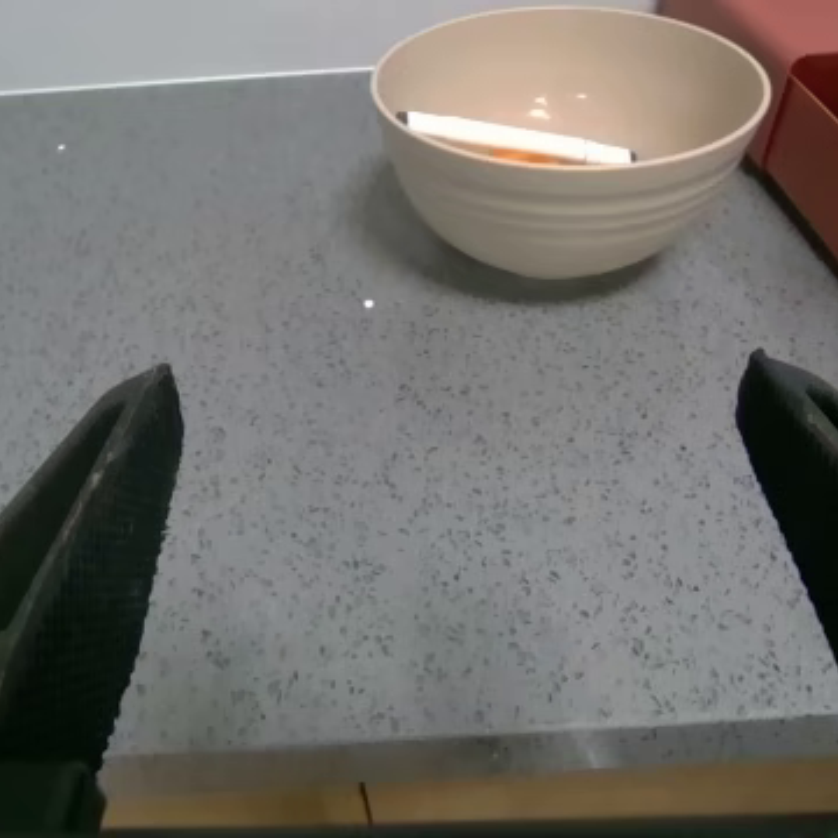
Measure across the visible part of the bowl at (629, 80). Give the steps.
Actual size ~ 16.5 cm
Edge pixels: (385, 143), (748, 143)
Size in pixels = 748 - 385 = 363 px
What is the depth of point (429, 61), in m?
0.425
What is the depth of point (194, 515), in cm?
31.7
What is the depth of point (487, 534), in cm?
30.5
